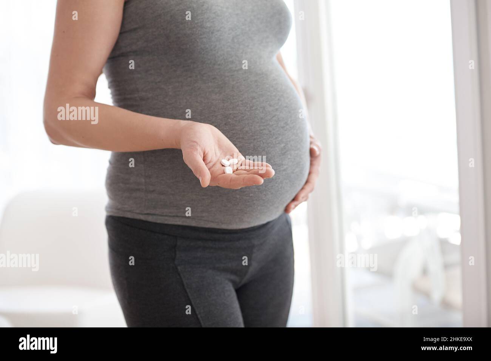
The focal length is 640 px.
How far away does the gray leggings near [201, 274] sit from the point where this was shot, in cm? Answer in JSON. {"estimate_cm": 111.4}
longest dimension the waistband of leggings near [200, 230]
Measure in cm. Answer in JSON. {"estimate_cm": 31.9}
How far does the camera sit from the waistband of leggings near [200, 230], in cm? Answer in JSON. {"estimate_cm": 111.5}
